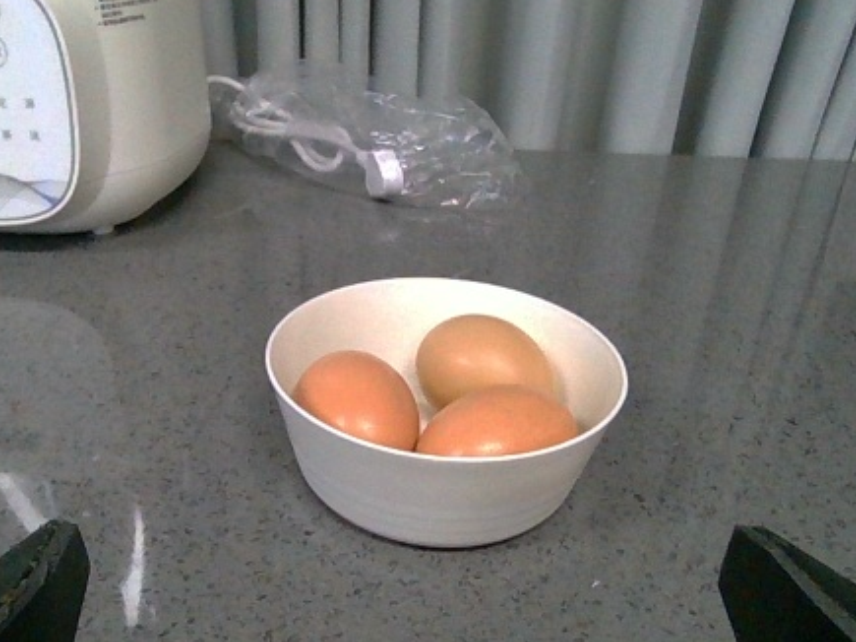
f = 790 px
How wide is the bowl at <406, 497>, for grasping purposes?
103 mm

the depth at the bowl at <406, 497>?
228 mm

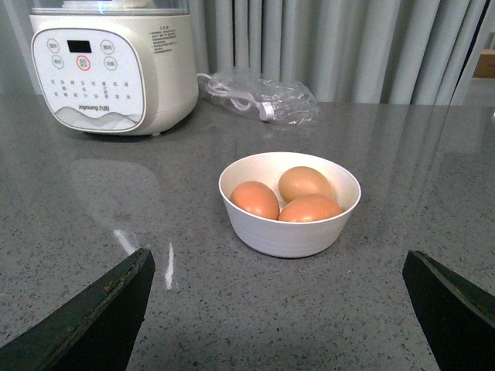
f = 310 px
the depth at the bowl at <274, 237>?
229 mm

